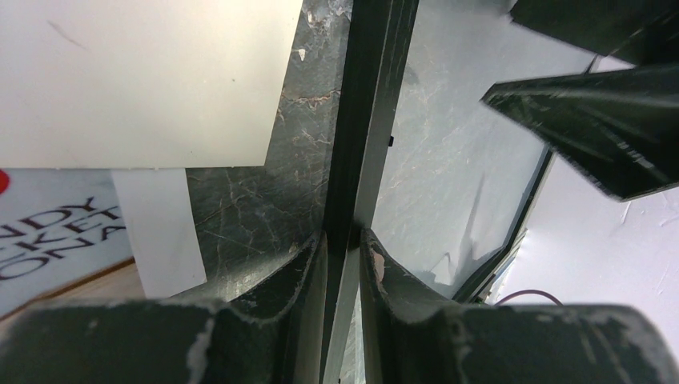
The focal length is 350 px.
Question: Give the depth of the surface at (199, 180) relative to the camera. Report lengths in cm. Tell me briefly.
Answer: The camera is 9.5 centimetres from the surface at (199, 180).

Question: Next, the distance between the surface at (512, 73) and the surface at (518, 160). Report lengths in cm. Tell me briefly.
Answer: Straight line: 15.3 centimetres.

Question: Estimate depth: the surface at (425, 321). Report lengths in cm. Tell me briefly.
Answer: That's 3.9 centimetres.

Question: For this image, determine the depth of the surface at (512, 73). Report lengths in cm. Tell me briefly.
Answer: 25.3 centimetres from the camera.

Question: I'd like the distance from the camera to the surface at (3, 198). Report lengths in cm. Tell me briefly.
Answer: The camera is 6.3 centimetres from the surface at (3, 198).

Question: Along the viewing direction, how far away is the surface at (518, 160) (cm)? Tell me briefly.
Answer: Its depth is about 38.0 centimetres.

